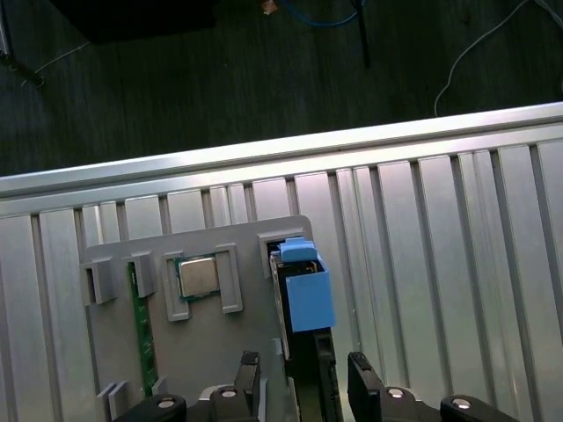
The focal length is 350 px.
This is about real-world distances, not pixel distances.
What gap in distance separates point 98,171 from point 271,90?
0.90 meters

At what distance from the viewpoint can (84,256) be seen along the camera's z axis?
30.9 cm

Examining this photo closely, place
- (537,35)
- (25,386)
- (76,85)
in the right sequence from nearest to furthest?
(25,386) → (76,85) → (537,35)

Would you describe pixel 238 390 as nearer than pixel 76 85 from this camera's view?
Yes

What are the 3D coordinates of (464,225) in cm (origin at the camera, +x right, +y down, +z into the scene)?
(17.5, 1.0, 33.0)

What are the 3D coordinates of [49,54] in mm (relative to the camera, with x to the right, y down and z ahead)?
(-746, -515, 1106)

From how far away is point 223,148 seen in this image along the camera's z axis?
1.058ft

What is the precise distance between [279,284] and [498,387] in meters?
0.29

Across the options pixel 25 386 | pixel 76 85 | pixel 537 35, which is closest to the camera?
pixel 25 386

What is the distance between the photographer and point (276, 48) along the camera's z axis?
114.2 cm

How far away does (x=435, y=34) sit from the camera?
117.5cm

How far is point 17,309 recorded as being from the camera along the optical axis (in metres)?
0.31

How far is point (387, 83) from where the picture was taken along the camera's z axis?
115.1cm

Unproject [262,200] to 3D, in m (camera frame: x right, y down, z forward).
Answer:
(-0.018, -0.014, 0.323)

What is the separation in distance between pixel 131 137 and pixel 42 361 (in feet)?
3.02

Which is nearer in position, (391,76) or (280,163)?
(280,163)

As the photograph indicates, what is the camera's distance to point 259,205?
322 millimetres

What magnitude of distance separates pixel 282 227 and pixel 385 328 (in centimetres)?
13.4

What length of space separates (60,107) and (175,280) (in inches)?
42.83

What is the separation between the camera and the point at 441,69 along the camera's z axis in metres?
1.17

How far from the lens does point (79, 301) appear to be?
31.1cm

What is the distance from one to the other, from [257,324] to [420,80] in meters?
1.12

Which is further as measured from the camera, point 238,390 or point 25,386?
point 25,386
